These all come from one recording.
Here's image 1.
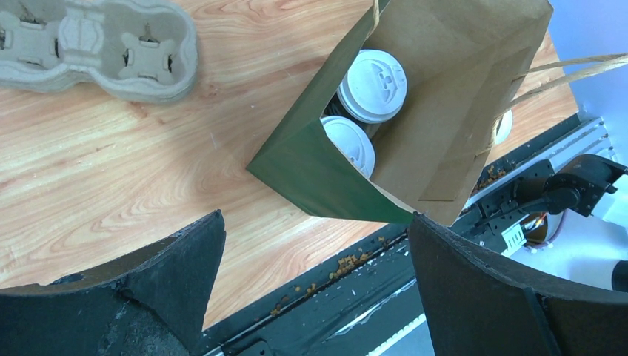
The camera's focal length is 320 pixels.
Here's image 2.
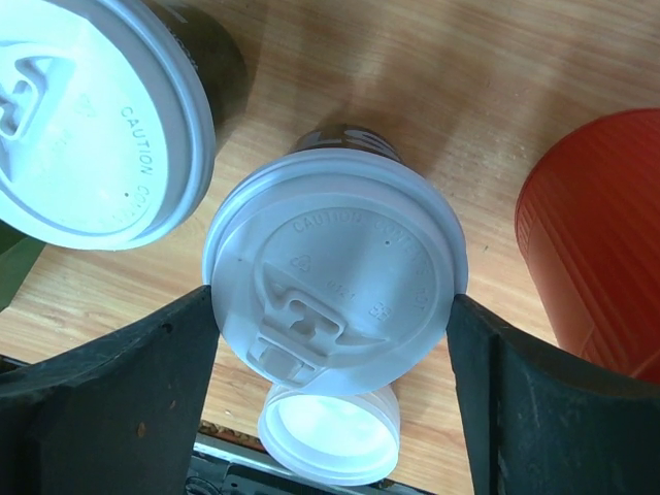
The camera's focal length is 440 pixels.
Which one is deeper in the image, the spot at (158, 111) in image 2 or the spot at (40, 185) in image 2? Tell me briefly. The spot at (40, 185) in image 2 lies farther out.
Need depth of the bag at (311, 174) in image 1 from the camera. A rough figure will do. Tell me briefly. Somewhere near 267 millimetres.
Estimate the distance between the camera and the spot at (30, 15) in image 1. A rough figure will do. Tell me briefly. I'd say 325 millimetres.
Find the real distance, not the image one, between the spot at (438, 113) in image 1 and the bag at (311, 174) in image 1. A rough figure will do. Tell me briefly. About 151 millimetres, straight-line.
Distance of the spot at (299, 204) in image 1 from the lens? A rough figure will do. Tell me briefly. About 410 millimetres.
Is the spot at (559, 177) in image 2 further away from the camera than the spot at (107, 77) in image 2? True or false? True
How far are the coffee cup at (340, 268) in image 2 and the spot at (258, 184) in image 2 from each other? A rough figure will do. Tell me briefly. My estimate is 35 millimetres.
